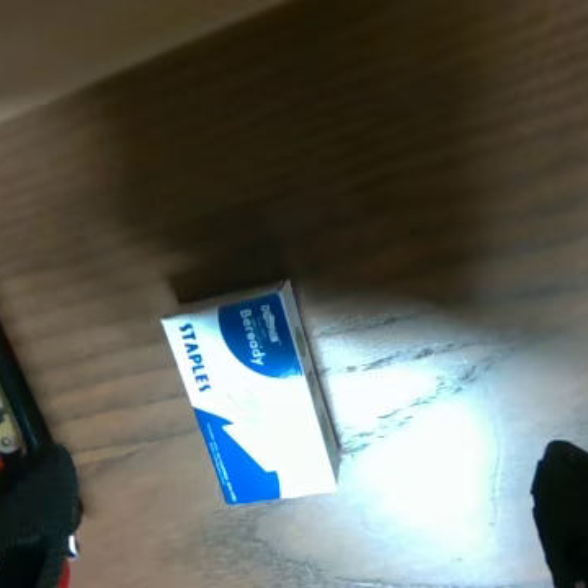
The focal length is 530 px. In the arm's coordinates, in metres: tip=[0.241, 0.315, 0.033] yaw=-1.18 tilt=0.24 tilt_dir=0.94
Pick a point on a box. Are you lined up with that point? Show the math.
Box: pixel (234, 335)
Going straight down, the gripper lands at: (317, 414)
Offset right in the image ≈ -0.019 m
Offset up in the image ≈ 0.019 m
Image right, in the arm's axes = (cos(yaw), sin(yaw)) = (cos(-1.18), sin(-1.18)) = (0.381, -0.925)
Image up, in the arm's axes = (-sin(yaw), cos(yaw)) = (0.925, 0.381)
Move = offset right * image right + offset up * image up = -0.019 * (0.381, -0.925) + 0.019 * (0.925, 0.381) = (0.010, 0.025) m
New position = tip + move = (0.241, 0.315) + (0.010, 0.025) = (0.251, 0.340) m
Length of the move = sqrt(0.010^2 + 0.025^2) = 0.027 m
Lined up (within 0.02 m)? 0.027 >= 0.02, so no
